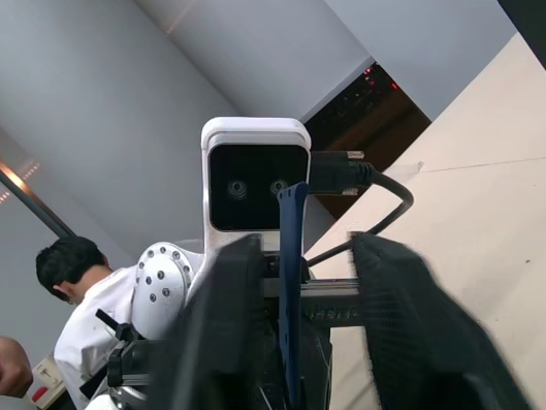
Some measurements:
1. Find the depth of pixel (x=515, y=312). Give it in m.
approximately 0.264 metres
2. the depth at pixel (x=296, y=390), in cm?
approximately 11.4 centimetres
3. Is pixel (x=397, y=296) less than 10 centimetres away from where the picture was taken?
yes
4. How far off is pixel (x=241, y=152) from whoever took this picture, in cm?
approximately 16.9 centimetres
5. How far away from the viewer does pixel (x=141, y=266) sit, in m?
approximately 0.284 metres
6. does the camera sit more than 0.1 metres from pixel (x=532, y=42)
yes
